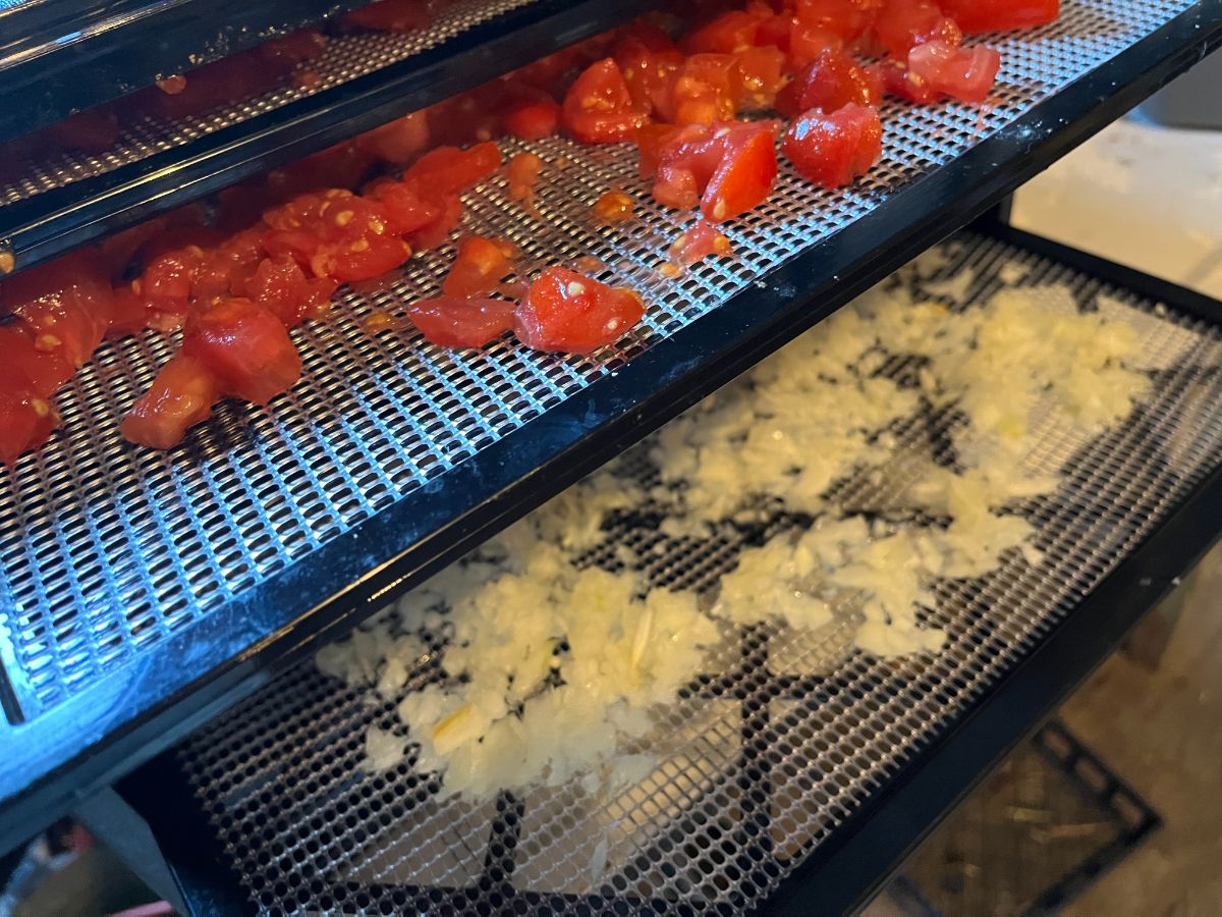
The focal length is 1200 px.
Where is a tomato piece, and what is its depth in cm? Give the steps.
Location: (574, 313)
Opposite edges: (514, 316), (644, 310)
Size in pixels = √((644 − 514)² + (316 − 310)²) = 130 px
True size ≈ 2.6 cm
Depth = focal length × true size ÷ size in pixels = 1200 × 2.6 ÷ 130 = 24.0 cm
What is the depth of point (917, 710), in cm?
28.6
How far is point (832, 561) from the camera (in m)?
0.324
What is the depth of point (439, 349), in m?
0.244
